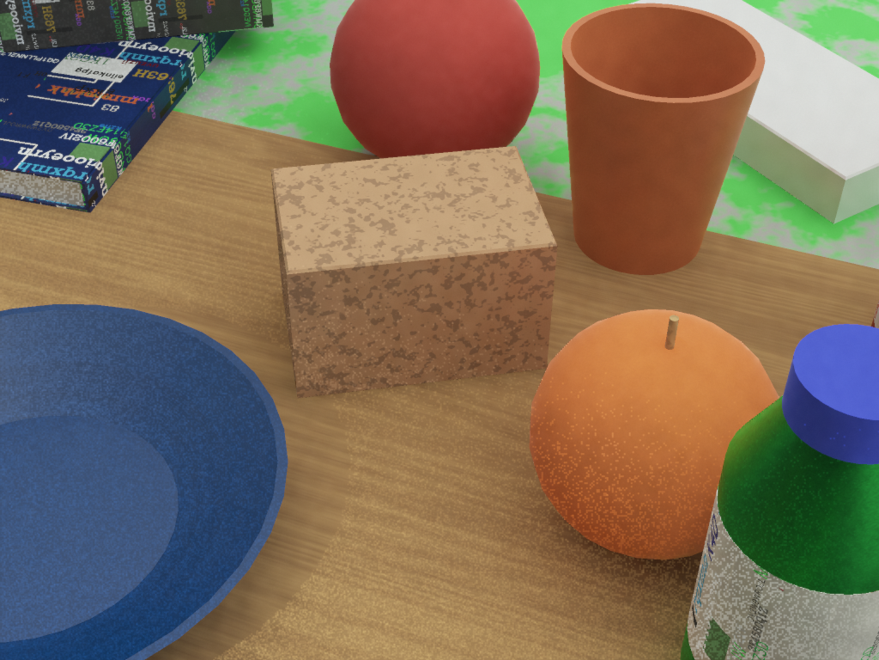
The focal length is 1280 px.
The camera is separated from the box at pixel [413, 270] by 395mm.
The depth at the cup at pixel [651, 143] is 426mm.
The Euclidean distance from the spot at pixel [140, 563] to the box at pixel [413, 270] measures 119mm.
In camera coordinates, the spot at pixel [61, 215] has a depth of 498mm.
Between the spot at pixel [876, 21] and the spot at pixel [871, 430], the one lying at greater depth is the spot at pixel [876, 21].
In the depth comparison of the spot at pixel [269, 256] and the spot at pixel [140, 563], the closer one is the spot at pixel [140, 563].
As far as I can tell, the spot at pixel [785, 172] is 513mm from the camera.
As the crow flies, the cup at pixel [651, 143] to the spot at pixel [876, 21] is 263mm.
